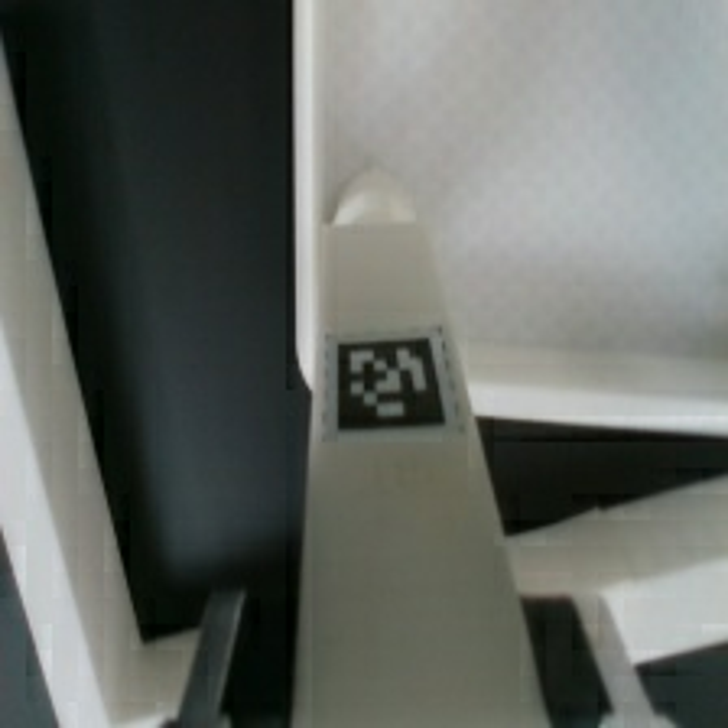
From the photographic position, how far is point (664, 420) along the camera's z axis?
17.5 centimetres

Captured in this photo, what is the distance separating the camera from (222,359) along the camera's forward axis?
0.688 feet

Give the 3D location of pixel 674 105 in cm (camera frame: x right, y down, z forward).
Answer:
(10.7, -5.0, 18.0)

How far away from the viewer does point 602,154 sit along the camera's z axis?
0.603 ft

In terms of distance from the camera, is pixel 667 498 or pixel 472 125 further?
pixel 667 498

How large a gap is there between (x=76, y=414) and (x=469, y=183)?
6.53 inches

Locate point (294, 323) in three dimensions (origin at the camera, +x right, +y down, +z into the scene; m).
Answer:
(-0.030, -0.008, 0.206)

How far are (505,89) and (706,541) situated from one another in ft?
0.387

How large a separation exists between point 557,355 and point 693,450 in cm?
6.5

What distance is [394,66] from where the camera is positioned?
181mm

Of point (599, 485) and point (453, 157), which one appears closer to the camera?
point (453, 157)

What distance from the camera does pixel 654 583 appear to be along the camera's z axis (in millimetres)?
187

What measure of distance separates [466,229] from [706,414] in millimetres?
88

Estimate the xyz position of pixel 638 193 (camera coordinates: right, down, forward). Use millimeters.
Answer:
(97, -33, 186)

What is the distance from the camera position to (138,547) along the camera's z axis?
229 mm

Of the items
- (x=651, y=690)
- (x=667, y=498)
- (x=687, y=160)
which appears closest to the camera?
(x=687, y=160)

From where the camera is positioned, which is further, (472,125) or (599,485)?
(599,485)

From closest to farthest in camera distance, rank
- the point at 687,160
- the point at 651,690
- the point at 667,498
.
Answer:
the point at 687,160, the point at 667,498, the point at 651,690

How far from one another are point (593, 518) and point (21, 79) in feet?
0.794

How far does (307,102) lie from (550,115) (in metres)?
0.086

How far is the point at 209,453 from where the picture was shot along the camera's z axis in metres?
0.218

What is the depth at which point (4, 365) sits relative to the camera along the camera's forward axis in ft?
0.597

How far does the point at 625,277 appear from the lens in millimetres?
192
